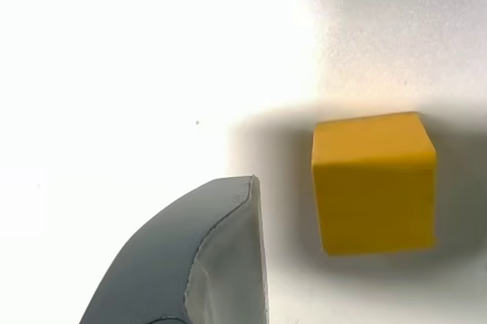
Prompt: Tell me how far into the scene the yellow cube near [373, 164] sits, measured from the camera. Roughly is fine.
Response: Roughly 14cm.

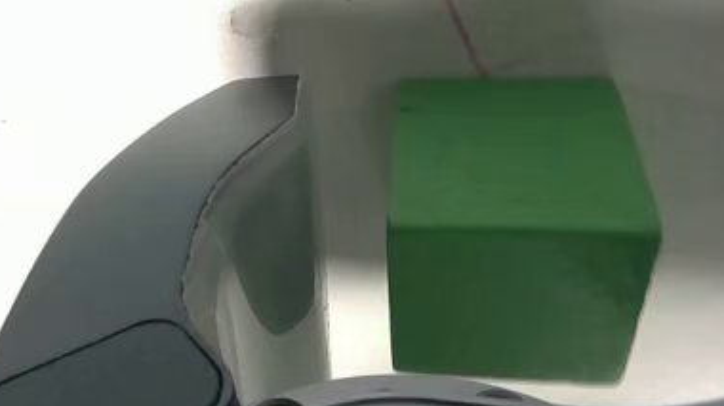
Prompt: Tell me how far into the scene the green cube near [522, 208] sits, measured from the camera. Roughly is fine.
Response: Roughly 11cm.

